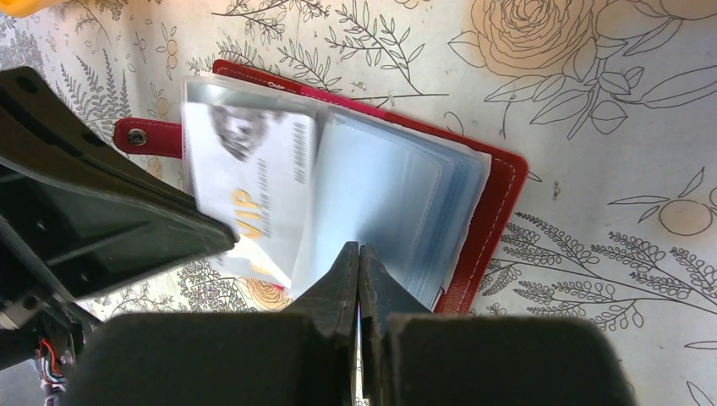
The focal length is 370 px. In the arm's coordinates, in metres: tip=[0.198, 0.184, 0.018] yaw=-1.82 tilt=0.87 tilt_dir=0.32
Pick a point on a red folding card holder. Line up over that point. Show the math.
Red folding card holder: pixel (160, 144)
Where the gripper would land: (377, 244)
Error right in the image ≈ -0.124 m
Error up in the image ≈ 0.045 m
Image right, in the arm's axes = (cos(yaw), sin(yaw)) = (cos(-1.82), sin(-1.82)) = (-0.247, -0.969)
Image up, in the arm's axes = (-sin(yaw), cos(yaw)) = (0.969, -0.247)
Move = error right × image right + error up × image up = -0.124 × (-0.247, -0.969) + 0.045 × (0.969, -0.247) = (0.074, 0.109) m
Target = tip + move = (0.198, 0.184) + (0.074, 0.109) = (0.272, 0.293) m
Length of the move = √(0.074² + 0.109²) = 0.132 m
Lined up to begin with (within 0.02 m)? 0.132 ≥ 0.02, so no
